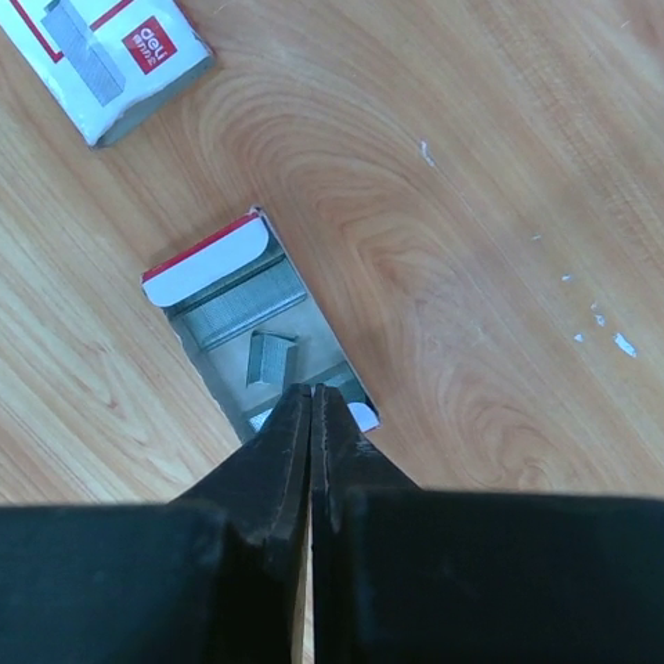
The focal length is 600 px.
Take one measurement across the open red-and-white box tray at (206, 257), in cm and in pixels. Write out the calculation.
Real size ≈ 3.9 cm
Opposite edges: (204, 381), (321, 313)
Size in pixels = sqrt((321 - 204)^2 + (381 - 313)^2) = 135 px
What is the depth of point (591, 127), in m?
0.15
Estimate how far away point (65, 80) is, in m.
0.15
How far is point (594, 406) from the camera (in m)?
0.17
